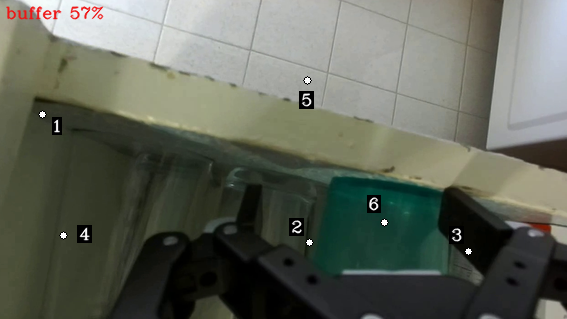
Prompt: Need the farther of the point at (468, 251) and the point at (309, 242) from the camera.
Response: the point at (309, 242)

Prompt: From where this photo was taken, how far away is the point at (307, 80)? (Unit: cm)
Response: 45.9 centimeters

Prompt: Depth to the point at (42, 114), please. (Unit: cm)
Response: 14.4 centimeters

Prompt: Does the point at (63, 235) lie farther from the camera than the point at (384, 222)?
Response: yep

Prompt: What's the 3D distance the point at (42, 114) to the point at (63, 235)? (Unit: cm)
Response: 9.6 centimeters

